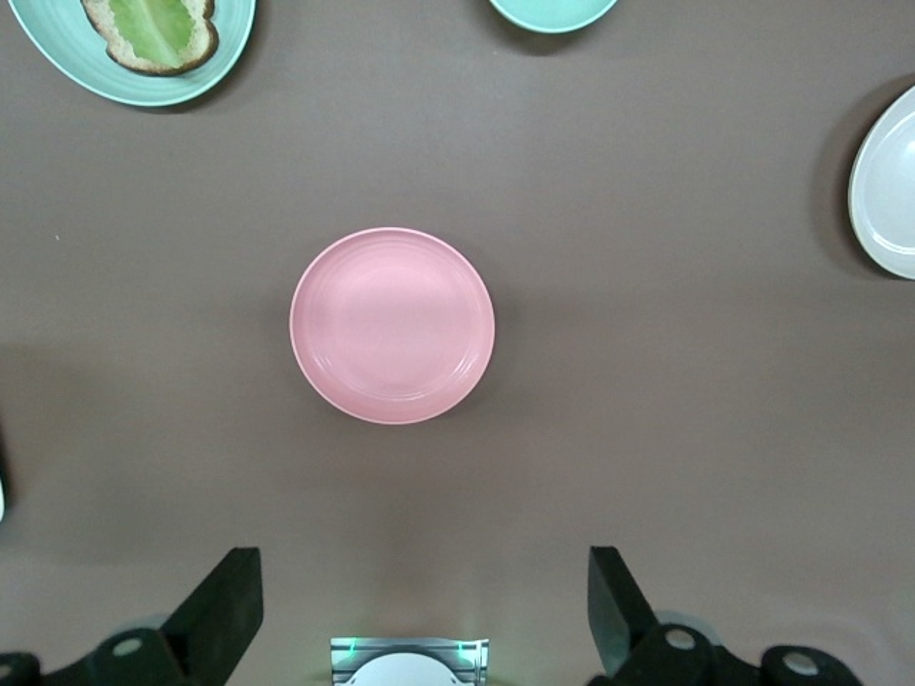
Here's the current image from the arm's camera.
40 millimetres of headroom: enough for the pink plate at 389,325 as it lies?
yes
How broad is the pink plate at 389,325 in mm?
198 millimetres
